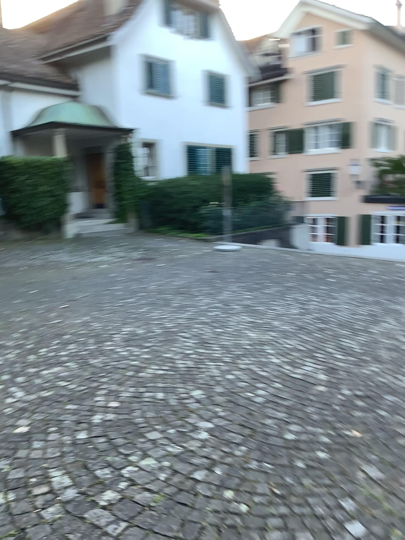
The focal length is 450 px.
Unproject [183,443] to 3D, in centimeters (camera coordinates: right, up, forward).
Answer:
(-10, -99, 248)

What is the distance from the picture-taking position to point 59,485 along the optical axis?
2.08 metres

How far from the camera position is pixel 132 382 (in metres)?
3.33

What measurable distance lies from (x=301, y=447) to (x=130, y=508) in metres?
1.02

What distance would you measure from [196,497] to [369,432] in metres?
1.20

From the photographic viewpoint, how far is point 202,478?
2.16m

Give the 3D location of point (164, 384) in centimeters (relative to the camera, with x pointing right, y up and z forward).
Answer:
(-27, -89, 331)

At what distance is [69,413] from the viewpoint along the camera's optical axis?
9.17 ft

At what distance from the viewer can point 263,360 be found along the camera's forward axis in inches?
152

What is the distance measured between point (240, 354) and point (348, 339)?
1.22 m

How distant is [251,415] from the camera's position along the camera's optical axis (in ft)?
9.34

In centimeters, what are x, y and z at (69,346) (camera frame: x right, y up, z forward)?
(-121, -75, 411)

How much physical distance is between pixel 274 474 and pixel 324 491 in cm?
25

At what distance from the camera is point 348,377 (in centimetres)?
352

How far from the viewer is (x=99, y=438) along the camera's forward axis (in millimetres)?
2498

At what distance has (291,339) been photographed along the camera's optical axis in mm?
4477
